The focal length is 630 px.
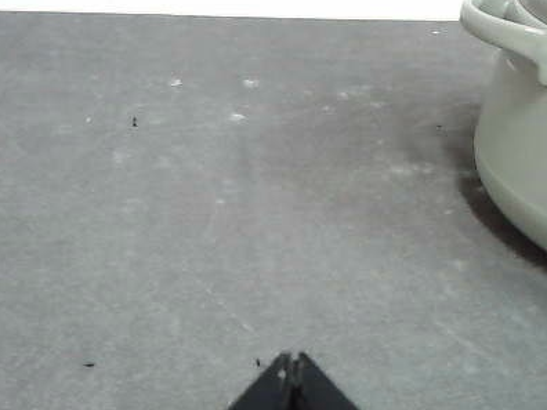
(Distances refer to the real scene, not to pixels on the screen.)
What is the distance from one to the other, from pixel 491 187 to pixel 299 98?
21.3cm

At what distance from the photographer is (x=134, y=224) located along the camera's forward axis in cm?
35.8

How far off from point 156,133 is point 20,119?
99 mm

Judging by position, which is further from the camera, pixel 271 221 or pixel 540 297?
pixel 271 221

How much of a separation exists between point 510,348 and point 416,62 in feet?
1.290

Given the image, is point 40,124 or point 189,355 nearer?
point 189,355

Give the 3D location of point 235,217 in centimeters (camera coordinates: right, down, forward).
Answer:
(-2.2, 0.7, 37.0)

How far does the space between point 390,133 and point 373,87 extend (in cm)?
9.1

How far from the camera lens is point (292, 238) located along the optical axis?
1.164 ft

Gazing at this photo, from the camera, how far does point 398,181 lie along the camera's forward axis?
1.368ft

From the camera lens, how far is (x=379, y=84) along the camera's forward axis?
56.4 centimetres

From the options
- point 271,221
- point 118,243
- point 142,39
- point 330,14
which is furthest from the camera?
point 330,14

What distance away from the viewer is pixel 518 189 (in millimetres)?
333

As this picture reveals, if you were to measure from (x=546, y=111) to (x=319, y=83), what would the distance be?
27.5 centimetres

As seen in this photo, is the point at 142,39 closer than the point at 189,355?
No

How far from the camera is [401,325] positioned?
29.6 centimetres

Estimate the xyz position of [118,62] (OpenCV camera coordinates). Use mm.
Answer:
(-138, -126, 575)

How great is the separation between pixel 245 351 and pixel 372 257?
10.1 centimetres

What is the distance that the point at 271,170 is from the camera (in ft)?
1.381

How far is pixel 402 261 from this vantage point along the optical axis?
340 mm

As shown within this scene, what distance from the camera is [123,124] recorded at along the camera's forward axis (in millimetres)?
468

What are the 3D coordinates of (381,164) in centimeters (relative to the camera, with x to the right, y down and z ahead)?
(7.5, -2.8, 43.5)

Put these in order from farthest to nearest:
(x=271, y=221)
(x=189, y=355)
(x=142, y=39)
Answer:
(x=142, y=39)
(x=271, y=221)
(x=189, y=355)
